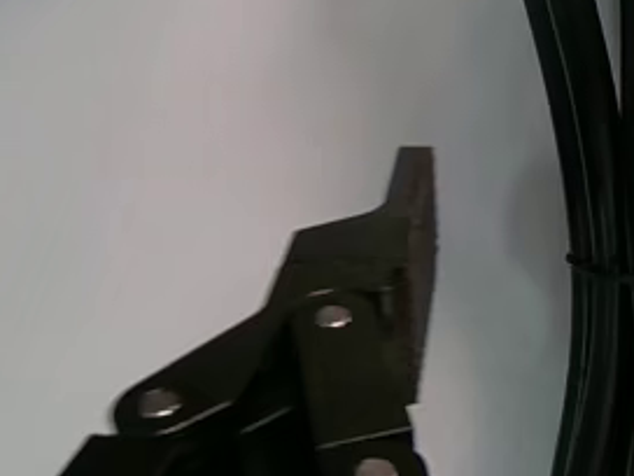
<question>How much farther off is point [82, 330] than point [453, 311] (mm)?</question>
<answer>~57 millimetres</answer>
<question>distance point [388, 393] and point [593, 465]
[mm]</question>
<answer>~61 millimetres</answer>
<question>Taking depth into account, what's the distance between point [220, 227] and point [80, 66] (mm)?</question>
<answer>~48 millimetres</answer>
<question>Need depth of point [80, 66] from the camera. [mm]</question>
<answer>~236 millimetres</answer>
<question>So how far away from us is point [593, 465] in this picture (mm)?</question>
<answer>~154 millimetres</answer>
